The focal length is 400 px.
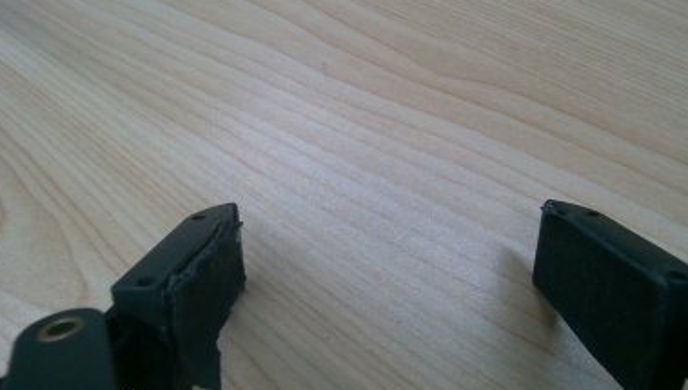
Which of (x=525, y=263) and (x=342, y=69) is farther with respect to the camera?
(x=342, y=69)

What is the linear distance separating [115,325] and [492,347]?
8.3cm

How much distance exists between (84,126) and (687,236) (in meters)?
0.19

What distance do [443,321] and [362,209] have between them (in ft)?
0.12

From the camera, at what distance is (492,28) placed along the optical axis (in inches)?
5.92

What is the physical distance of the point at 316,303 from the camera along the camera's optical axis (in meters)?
0.10

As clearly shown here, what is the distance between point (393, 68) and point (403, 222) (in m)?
0.06

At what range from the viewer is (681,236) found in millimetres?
107

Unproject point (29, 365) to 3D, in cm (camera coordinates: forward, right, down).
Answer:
(5.1, -3.9, 2.1)

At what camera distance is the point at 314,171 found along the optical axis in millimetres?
122

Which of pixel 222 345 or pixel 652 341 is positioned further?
pixel 222 345

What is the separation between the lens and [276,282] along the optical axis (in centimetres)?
10.7

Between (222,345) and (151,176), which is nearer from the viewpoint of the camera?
(222,345)

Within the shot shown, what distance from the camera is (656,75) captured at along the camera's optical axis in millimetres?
136

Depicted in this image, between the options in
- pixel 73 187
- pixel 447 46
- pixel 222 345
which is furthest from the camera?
pixel 447 46

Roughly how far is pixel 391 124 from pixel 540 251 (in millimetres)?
61

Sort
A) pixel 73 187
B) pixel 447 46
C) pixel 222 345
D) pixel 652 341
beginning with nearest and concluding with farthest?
pixel 652 341 < pixel 222 345 < pixel 73 187 < pixel 447 46

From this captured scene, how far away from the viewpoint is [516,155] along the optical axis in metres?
0.12

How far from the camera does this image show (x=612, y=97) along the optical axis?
13.2 cm

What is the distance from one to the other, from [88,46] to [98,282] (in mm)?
95

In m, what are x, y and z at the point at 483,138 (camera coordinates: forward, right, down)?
(0.125, 0.045, -0.018)

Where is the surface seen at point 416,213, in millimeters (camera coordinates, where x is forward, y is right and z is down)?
(114, 21, 5)

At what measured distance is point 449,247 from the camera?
0.358 feet
